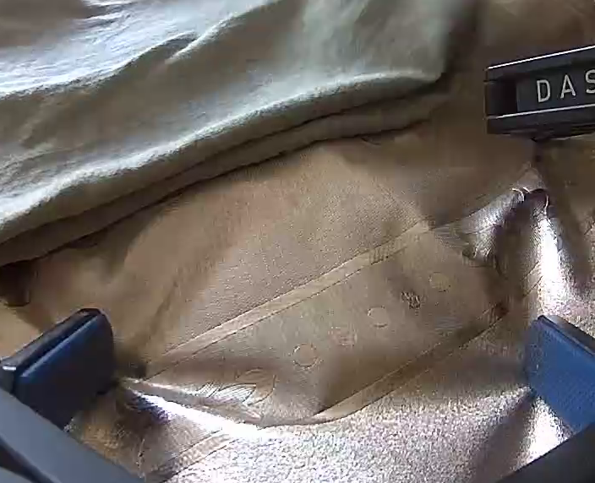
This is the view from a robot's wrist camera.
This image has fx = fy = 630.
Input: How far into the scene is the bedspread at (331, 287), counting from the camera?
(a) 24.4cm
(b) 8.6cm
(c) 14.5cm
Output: c
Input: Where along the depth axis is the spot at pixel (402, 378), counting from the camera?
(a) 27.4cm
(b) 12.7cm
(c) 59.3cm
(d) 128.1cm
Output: b
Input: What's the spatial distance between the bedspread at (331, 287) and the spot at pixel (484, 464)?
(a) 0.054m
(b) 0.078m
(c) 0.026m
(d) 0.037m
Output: a
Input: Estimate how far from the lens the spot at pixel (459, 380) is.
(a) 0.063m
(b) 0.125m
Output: b
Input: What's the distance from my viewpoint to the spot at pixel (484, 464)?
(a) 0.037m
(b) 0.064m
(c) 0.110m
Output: c
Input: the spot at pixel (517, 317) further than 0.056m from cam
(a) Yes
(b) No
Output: a
